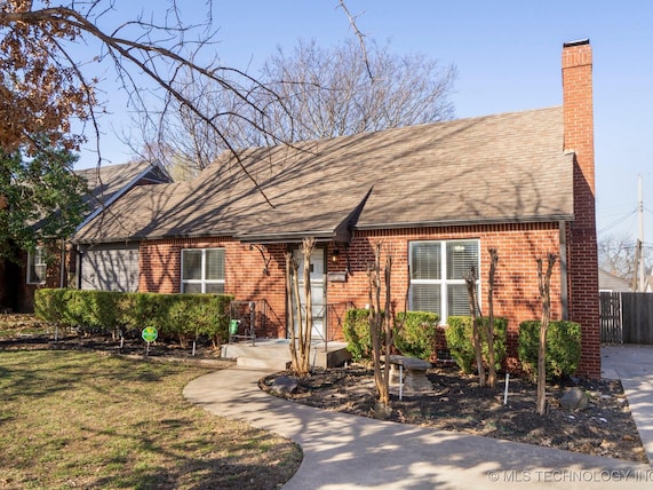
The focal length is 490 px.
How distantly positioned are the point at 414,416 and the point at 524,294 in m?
3.92

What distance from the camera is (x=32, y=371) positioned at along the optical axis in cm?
913

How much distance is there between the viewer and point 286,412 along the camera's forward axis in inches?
257

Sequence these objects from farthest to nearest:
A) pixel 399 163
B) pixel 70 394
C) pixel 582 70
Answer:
pixel 399 163 → pixel 582 70 → pixel 70 394

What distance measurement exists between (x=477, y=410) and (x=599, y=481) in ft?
7.20

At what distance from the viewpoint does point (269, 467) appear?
4613mm

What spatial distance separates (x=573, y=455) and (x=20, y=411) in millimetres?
6842

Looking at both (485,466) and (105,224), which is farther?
(105,224)

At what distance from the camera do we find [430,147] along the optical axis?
1317 centimetres

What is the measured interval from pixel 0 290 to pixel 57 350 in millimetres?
10309

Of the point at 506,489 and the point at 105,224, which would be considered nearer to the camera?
the point at 506,489

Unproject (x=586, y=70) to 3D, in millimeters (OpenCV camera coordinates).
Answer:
(5643, -3793, 10584)

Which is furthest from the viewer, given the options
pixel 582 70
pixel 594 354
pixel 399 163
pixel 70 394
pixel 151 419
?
pixel 399 163

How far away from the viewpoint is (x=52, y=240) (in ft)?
57.5

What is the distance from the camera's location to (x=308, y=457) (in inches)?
194

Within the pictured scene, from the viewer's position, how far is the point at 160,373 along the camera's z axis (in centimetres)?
914

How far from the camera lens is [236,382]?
8345 mm

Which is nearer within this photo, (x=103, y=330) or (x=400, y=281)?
(x=400, y=281)

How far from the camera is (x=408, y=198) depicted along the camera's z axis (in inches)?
426

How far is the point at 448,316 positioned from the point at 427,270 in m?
1.02

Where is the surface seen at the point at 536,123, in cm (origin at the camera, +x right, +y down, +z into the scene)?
(530, -307, 1228)

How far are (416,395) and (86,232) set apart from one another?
1299 cm

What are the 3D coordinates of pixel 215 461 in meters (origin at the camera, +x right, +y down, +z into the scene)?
(-1.08, 2.11, 4.77)
